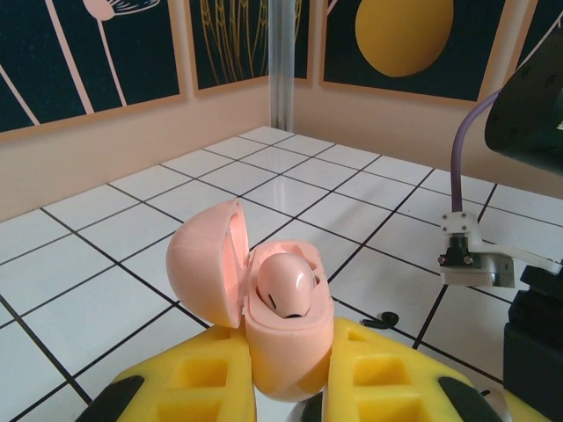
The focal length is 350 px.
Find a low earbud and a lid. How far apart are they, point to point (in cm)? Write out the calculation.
Low earbud: pixel (286, 279), depth ≈ 7.4 cm
Lid: pixel (208, 248), depth ≈ 7.3 cm
Gap in the image plane ≈ 1.8 cm
Depth gap = 7.4 − 7.3 = 0.1 cm
Distance = √(gap in the image plane² + depth gap²) = √(1.8² + 0.1²) = 1.8 cm
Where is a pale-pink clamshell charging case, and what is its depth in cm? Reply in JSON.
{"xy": [212, 268], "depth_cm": 6.9}
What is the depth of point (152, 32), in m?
0.542
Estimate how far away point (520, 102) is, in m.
0.185
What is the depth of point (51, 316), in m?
0.318
